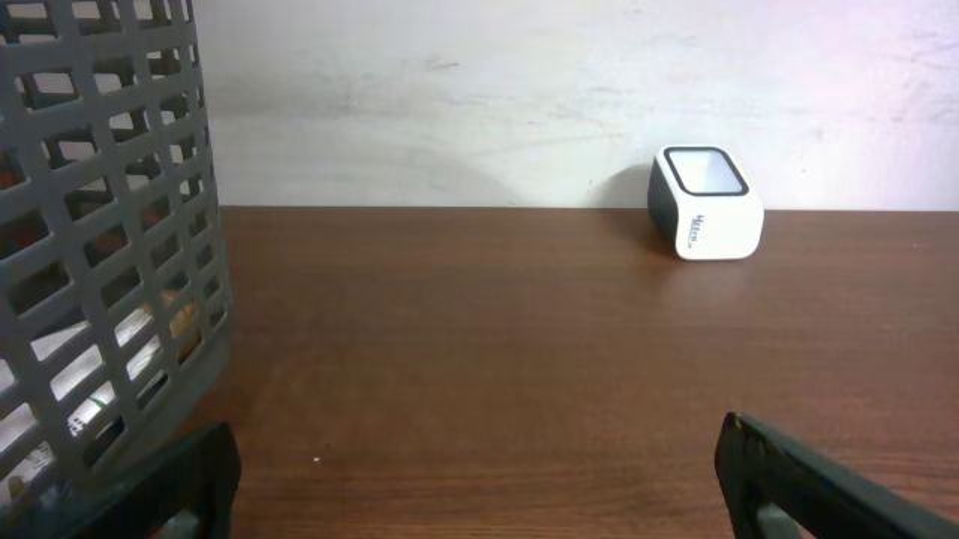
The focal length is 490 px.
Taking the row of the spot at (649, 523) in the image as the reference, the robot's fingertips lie above it.
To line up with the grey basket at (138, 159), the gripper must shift left.
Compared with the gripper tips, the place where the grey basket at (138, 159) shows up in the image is higher.
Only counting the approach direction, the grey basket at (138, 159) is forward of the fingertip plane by 16.6 centimeters.
